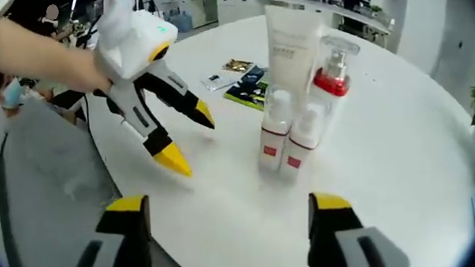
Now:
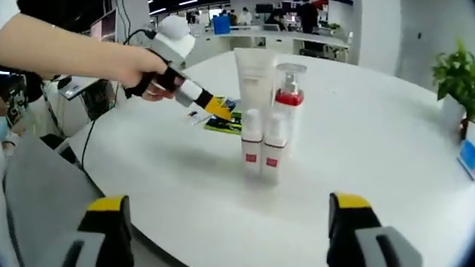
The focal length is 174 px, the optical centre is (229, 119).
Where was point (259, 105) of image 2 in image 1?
[291, 86]
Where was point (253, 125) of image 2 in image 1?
[279, 112]
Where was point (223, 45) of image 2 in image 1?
[259, 8]
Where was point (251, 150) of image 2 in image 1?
[272, 143]
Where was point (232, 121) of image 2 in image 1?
[257, 92]
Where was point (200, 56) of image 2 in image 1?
[235, 16]
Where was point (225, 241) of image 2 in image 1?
[220, 242]
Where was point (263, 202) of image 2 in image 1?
[274, 203]
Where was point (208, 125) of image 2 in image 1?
[228, 93]
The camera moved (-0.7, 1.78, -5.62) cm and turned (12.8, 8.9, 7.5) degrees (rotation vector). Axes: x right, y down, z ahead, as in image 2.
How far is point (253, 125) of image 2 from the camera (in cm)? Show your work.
Same point in image 1: (279, 112)
Lens distortion: small
Without the rotation = (279, 112) rotated by (-12.8, -8.9, -7.5) degrees = (252, 146)
Parallax in y = 146 − 125 = 21 px
Pixels from centre = 146 − 119 = 27 px
Depth = (focal length × move down − pixels from centre × move ahead) / parallax = (174 × 1.78 − 27 × (-5.62)) / 21 = (309.72 − (-151.74)) / 21 = 461.46 / 21 = 22.0 cm
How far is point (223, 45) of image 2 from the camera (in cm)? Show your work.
Same point in image 1: (259, 8)
Lens distortion: too large to triangulate
Estimated depth ≈ 276.9 cm
